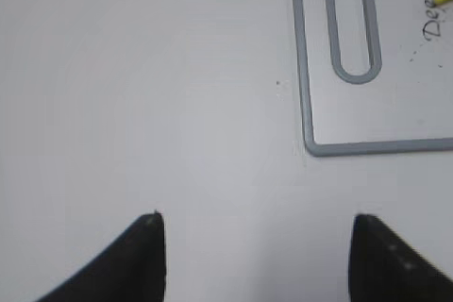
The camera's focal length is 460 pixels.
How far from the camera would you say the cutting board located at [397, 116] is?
about 36.7 cm
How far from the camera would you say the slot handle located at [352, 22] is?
about 39.1 cm
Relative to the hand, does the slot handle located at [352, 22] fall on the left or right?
right
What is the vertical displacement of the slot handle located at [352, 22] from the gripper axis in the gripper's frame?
up 1.8 cm
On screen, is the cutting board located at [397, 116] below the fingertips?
no
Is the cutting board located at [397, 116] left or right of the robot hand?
right
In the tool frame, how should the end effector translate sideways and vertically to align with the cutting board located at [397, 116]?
right 11.4 cm, down 4.9 cm
